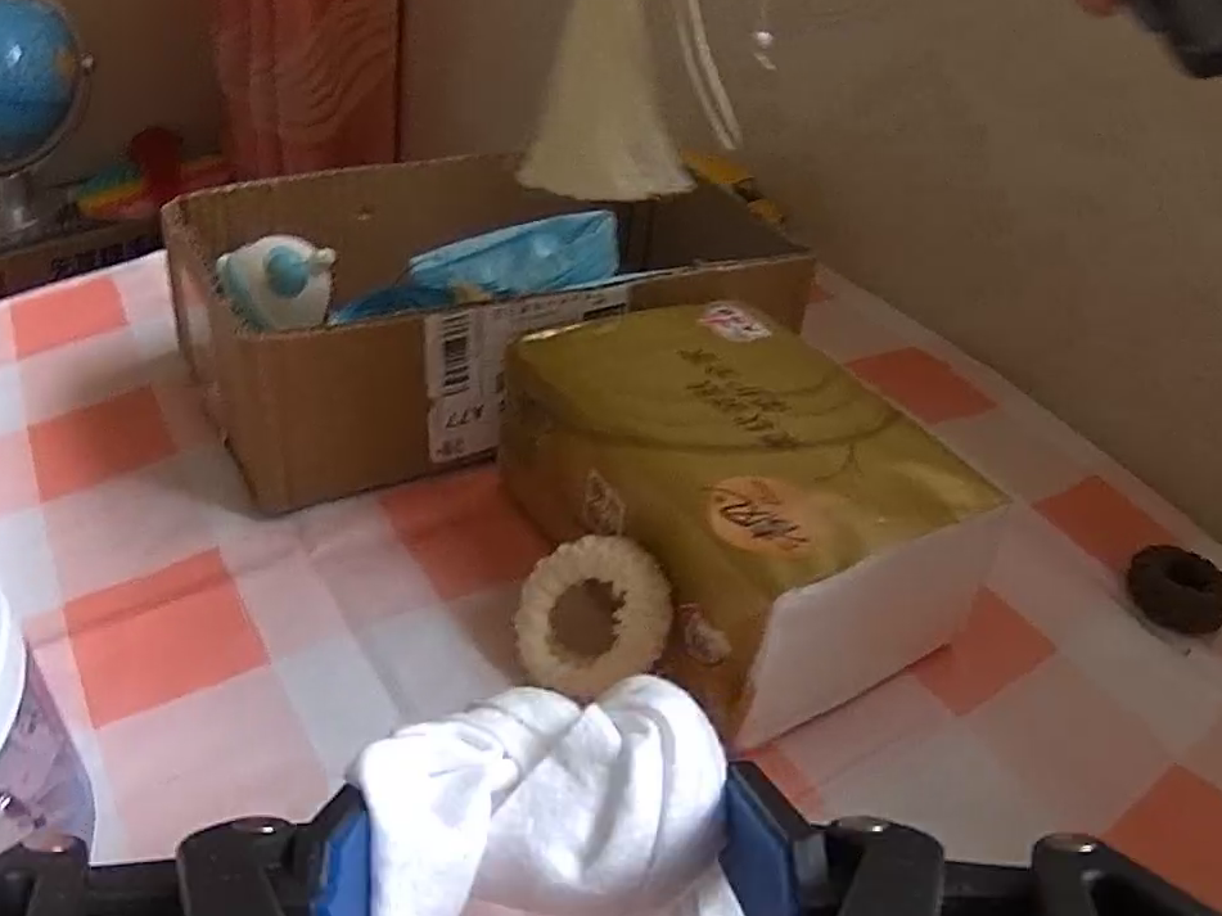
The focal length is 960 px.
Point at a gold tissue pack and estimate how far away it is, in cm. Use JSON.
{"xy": [743, 475], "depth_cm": 24.6}
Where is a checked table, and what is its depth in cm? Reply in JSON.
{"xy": [152, 450], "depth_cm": 33.8}
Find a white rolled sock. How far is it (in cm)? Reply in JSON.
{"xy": [576, 810], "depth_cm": 13.3}
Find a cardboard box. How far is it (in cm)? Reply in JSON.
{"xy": [370, 386], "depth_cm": 29.3}
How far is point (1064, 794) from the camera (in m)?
0.246
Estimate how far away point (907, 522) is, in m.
0.239
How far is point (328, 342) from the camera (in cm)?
27.4
